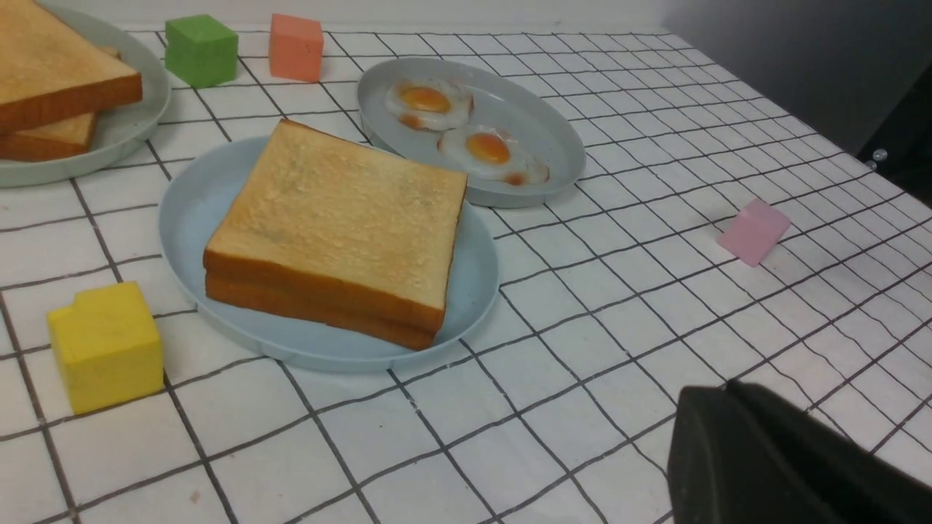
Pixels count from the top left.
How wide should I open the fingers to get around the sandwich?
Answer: around 12.0 cm
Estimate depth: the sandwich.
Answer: around 34.9 cm
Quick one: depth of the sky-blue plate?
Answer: around 37.1 cm
